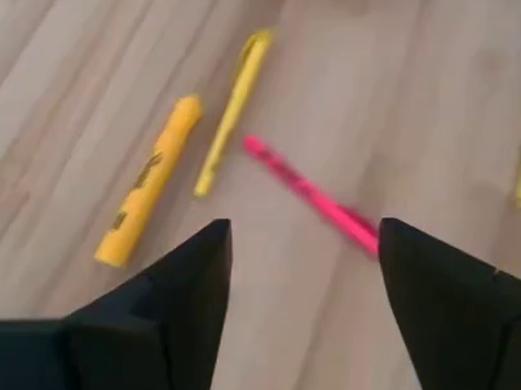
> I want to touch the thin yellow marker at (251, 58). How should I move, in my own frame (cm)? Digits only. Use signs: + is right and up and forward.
(-2.5, 2.6, 21.9)
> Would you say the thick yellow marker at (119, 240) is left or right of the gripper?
left
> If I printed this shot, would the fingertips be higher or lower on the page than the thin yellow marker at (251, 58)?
lower
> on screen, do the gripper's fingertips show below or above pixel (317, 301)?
above
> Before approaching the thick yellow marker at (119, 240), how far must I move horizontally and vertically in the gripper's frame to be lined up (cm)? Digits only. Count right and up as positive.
(-10.1, -7.1)
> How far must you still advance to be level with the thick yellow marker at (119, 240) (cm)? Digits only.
12.2
